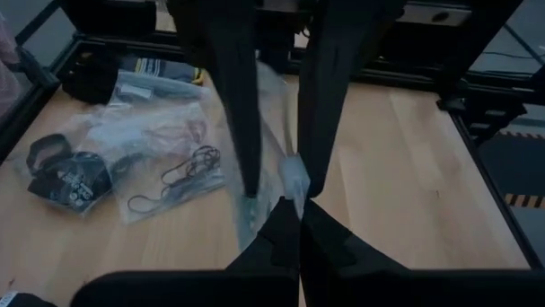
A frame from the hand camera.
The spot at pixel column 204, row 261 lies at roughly 13.3 in from the camera.
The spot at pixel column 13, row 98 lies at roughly 43.8 in from the camera.
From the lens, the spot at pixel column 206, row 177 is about 15.9 in away.
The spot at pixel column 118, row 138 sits 15.7 in from the camera.
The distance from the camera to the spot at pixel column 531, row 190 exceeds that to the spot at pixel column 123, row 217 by 41.2 in.
